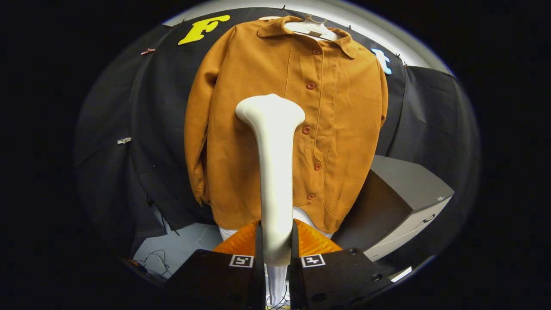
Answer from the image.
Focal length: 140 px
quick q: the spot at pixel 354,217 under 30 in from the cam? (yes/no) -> yes
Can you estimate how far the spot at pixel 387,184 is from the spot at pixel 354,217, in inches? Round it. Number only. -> 6
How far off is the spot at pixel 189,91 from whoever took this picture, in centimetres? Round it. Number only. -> 49
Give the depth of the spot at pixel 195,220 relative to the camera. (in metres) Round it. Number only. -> 0.89
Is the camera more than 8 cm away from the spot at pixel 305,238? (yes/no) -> yes
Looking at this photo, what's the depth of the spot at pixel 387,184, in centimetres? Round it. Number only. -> 23
